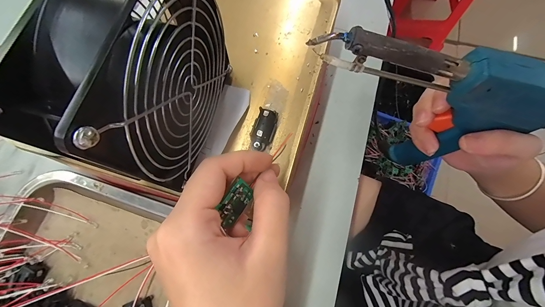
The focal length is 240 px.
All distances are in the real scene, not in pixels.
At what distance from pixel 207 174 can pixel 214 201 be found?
0.014 metres

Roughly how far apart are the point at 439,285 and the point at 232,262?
225 millimetres

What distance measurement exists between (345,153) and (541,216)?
0.251 metres

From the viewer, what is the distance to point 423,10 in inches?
50.22

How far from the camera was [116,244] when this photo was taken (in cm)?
23.9

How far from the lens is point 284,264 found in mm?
127

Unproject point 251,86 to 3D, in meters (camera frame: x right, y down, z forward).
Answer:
(-0.019, -0.060, 0.220)

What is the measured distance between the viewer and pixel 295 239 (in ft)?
0.799

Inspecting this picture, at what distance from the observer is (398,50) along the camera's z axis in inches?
5.86

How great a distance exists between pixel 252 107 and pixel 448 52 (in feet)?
4.574

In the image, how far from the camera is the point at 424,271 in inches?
9.73

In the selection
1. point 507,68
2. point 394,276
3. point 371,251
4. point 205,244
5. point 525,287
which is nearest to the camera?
point 205,244

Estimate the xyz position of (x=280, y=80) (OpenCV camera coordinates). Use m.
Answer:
(0.007, -0.066, 0.221)

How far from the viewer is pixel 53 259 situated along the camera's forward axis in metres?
0.235

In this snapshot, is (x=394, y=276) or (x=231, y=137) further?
(x=394, y=276)

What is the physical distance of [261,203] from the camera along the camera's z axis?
0.451 feet

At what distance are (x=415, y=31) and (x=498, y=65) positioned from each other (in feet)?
3.696

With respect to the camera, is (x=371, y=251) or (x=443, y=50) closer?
(x=371, y=251)

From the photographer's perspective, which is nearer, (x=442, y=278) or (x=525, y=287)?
(x=525, y=287)

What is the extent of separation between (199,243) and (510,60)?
0.210 metres

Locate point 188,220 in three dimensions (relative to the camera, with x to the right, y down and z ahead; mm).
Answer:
(-39, 31, 114)

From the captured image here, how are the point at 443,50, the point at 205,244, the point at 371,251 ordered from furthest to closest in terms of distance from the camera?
the point at 443,50
the point at 371,251
the point at 205,244

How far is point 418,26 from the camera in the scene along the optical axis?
1040 mm
